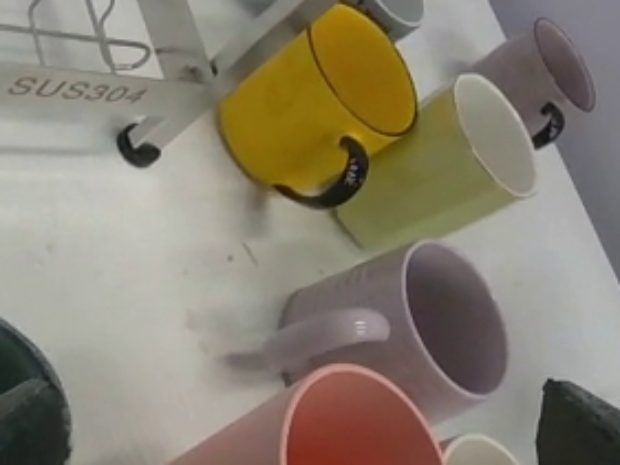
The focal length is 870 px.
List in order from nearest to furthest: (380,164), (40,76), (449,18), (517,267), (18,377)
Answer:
(18,377) → (40,76) → (380,164) → (517,267) → (449,18)

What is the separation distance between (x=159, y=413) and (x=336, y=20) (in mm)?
247

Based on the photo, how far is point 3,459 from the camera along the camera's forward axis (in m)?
0.116

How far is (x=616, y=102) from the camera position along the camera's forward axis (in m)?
0.877

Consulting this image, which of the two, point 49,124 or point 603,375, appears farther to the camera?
point 603,375

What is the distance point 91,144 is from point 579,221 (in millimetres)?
548

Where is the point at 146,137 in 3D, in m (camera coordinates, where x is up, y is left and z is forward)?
(0.048, 0.084, 0.445)

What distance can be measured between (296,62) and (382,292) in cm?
13.2

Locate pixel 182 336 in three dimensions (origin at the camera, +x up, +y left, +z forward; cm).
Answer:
(-5.2, 6.4, 42.8)

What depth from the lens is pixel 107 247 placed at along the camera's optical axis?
1.376 feet

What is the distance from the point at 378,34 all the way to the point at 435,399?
22.1 cm

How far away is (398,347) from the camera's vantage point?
16.72 inches

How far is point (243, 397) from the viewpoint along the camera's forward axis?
0.440 metres

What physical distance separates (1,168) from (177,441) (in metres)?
0.150

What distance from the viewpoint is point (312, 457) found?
34.8cm

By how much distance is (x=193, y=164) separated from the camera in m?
0.487

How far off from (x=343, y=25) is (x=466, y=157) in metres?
0.106

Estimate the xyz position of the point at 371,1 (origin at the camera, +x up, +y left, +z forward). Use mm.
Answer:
(139, -37, 532)

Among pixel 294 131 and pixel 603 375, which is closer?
pixel 294 131

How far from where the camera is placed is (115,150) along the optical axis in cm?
45.0

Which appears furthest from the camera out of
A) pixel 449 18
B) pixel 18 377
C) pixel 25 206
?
pixel 449 18

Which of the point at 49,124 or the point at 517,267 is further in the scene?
the point at 517,267

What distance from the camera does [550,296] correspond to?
734 millimetres
